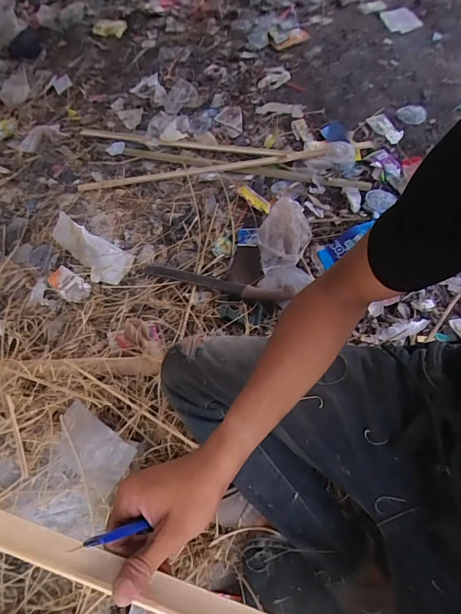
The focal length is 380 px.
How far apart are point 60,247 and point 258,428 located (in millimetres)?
856

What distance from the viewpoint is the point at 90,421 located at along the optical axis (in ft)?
2.13

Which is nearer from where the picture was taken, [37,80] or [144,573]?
[144,573]

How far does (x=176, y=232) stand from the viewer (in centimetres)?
103.3

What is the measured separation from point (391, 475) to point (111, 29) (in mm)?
1846

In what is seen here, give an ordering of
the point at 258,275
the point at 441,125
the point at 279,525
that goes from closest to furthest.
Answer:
1. the point at 279,525
2. the point at 258,275
3. the point at 441,125

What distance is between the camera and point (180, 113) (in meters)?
1.31

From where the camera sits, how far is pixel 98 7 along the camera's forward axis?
5.246ft

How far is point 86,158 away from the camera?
4.036 ft

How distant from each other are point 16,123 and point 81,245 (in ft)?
2.41

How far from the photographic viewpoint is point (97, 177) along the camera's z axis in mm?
1181

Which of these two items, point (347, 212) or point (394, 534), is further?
point (347, 212)

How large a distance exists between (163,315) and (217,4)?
57.61 inches

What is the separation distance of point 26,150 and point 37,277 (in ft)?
1.89

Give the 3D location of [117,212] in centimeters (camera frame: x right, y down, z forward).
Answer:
(-32.9, -27.6, 109.9)

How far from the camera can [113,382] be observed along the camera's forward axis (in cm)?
75.7

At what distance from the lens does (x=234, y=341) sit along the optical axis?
2.053ft

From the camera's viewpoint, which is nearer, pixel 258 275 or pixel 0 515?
pixel 0 515

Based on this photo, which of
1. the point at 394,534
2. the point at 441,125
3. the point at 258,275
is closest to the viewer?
the point at 394,534

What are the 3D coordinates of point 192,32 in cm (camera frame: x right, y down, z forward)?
(-15.0, -110.1, 151.2)

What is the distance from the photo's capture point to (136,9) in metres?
1.59

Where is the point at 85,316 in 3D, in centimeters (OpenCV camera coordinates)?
(-34.3, 2.2, 89.7)

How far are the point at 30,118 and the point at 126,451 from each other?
4.320 feet
